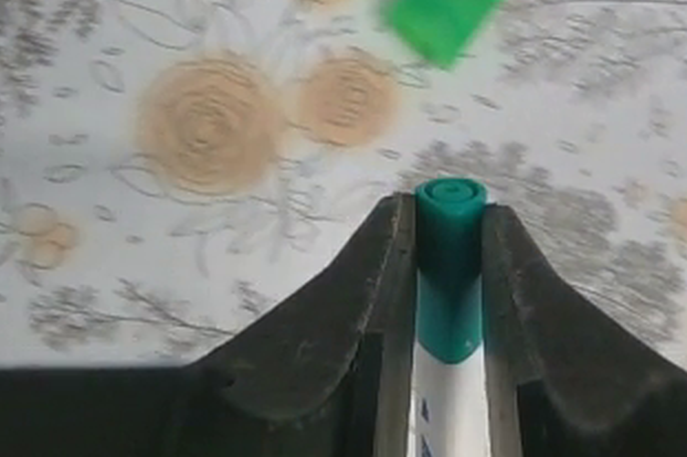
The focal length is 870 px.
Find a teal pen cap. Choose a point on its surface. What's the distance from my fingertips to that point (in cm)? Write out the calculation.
Where the fingertips would meet: pixel (447, 221), depth: about 14.9 cm
Teal pen cap: pixel (451, 206), depth: about 14.1 cm
Ahead = object depth - fingertip depth = 14.1 - 14.9 = -0.8 cm
Right of the fingertips: about 0.1 cm
Down from the fingertips: about -0.3 cm
Straight-line distance = sqrt(ahead^2 + right^2 + down^2) = sqrt((-0.8)^2 + 0.1^2 + (-0.3)^2) = 0.9 cm
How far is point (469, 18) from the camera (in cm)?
26.5
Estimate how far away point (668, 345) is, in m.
0.329
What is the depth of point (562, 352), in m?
0.082
